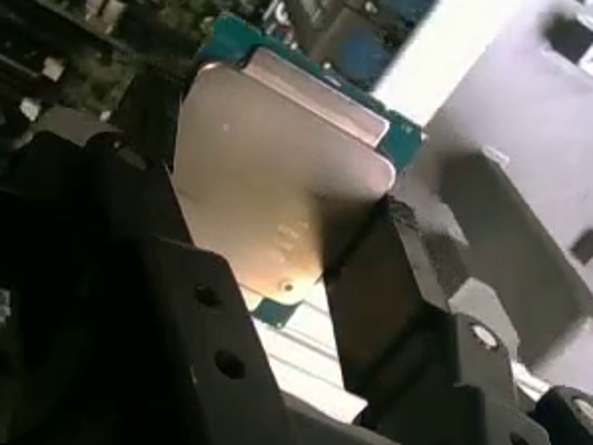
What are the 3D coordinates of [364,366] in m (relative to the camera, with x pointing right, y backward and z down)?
(0.011, -0.131, 0.024)

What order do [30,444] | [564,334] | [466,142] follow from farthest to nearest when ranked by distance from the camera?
1. [466,142]
2. [564,334]
3. [30,444]

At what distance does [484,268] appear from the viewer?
1.112ft

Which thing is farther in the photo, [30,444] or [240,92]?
[240,92]

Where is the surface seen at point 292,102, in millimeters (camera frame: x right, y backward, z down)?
(-1, -141, -21)

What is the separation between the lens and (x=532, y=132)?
383mm

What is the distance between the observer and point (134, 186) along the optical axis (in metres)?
0.109

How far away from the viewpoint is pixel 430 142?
381 millimetres

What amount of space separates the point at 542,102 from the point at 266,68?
0.270 meters

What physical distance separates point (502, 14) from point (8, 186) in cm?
12.1

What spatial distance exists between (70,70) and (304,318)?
0.606 ft

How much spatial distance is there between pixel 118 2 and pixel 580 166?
0.800ft

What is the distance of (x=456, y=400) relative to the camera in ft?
0.335

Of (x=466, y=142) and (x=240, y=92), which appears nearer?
(x=240, y=92)

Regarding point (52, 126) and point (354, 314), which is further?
point (354, 314)

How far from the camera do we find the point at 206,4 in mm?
322

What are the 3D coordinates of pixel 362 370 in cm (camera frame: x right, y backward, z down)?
(1.1, -13.1, 2.4)

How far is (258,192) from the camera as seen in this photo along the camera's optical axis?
14.3cm

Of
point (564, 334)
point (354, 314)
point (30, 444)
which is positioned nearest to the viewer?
point (30, 444)

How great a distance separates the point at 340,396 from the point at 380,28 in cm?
29.3

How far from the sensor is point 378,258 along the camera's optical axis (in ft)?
0.460

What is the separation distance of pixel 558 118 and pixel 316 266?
0.875 ft

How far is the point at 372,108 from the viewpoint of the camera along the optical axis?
0.144 meters
